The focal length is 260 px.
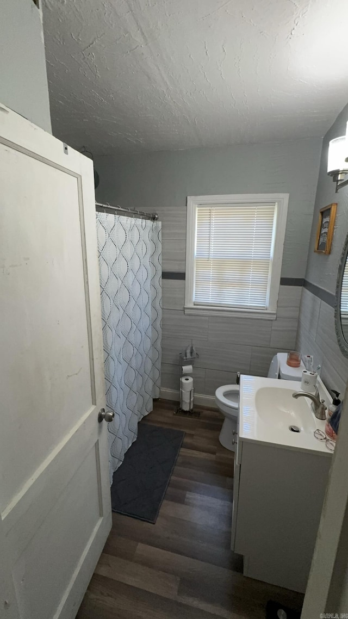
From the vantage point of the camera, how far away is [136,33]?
1033 millimetres

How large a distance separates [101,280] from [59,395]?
33.0 inches

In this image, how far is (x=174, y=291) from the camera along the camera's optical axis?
257 cm

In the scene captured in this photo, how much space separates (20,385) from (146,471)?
156 cm

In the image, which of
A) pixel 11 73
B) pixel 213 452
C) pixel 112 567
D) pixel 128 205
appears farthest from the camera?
pixel 128 205

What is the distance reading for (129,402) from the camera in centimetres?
209

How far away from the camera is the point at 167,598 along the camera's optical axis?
1229mm

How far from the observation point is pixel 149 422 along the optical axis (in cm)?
247

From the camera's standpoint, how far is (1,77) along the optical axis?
71cm

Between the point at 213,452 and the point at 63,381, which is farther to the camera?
the point at 213,452

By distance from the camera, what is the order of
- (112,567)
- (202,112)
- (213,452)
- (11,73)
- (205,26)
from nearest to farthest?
(11,73) < (205,26) < (112,567) < (202,112) < (213,452)

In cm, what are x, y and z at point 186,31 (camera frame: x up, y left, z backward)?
(109, -5, -102)

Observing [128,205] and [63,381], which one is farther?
[128,205]

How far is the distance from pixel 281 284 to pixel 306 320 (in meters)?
0.42

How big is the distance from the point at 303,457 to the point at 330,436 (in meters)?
0.17

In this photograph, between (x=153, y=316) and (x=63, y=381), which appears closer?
(x=63, y=381)

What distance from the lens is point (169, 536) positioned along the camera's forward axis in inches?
58.8

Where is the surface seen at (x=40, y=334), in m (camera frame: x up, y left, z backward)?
(-0.08, 0.41, -0.80)

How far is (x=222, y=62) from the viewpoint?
3.92 feet

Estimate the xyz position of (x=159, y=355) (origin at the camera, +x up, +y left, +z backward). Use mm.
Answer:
(-470, 147, -2666)

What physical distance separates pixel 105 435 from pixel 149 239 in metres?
1.56

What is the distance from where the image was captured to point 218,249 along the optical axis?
2.41 metres

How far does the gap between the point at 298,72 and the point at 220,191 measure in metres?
1.04
